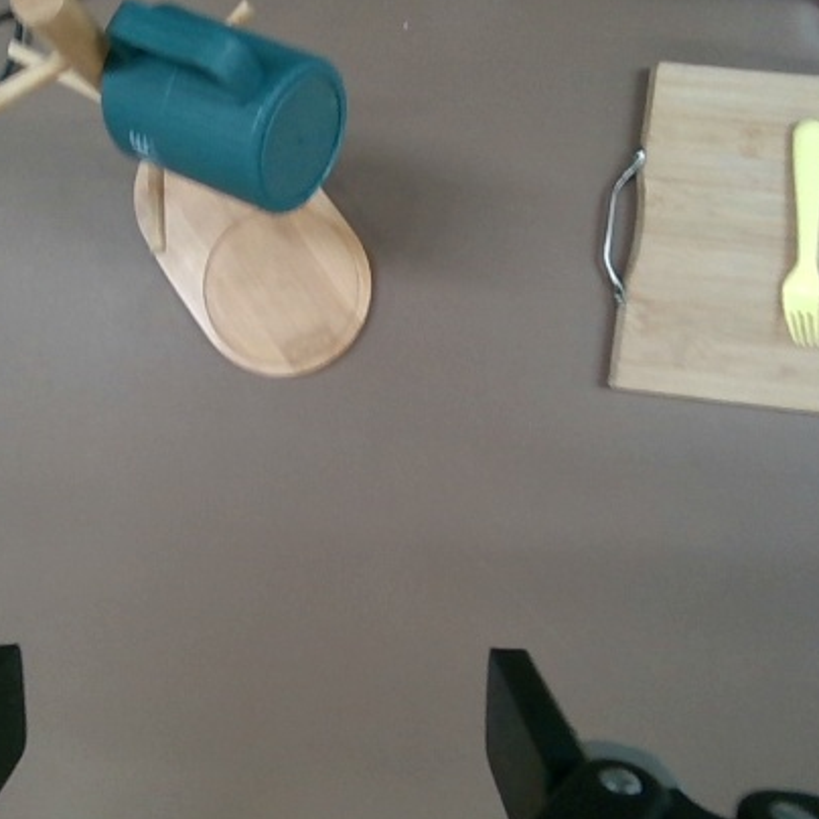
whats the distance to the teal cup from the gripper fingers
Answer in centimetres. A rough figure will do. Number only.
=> 27
